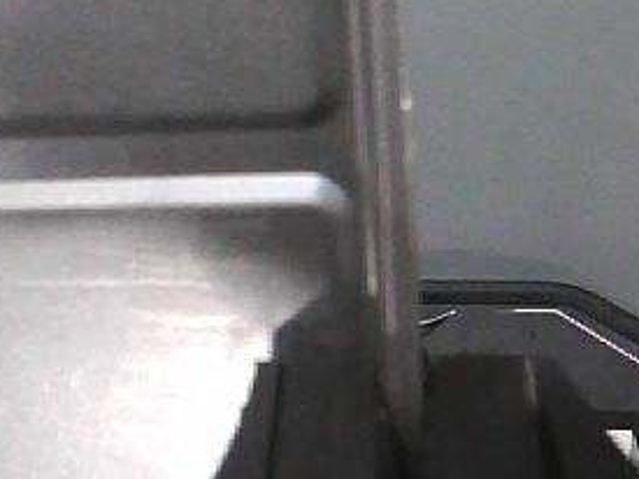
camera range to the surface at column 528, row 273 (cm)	103.0
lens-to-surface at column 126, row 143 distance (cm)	14.9
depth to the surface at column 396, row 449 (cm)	10.8
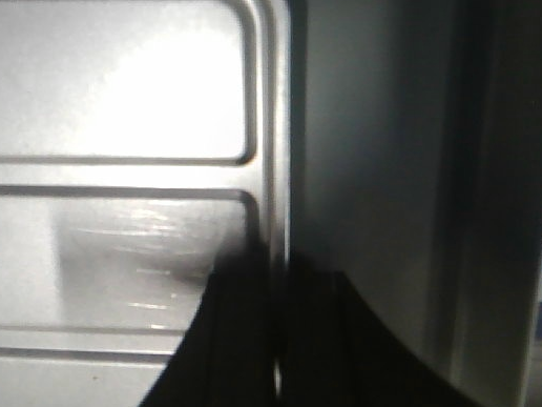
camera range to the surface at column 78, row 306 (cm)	13.9
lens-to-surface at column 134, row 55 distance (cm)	11.6
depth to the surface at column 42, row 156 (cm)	12.8
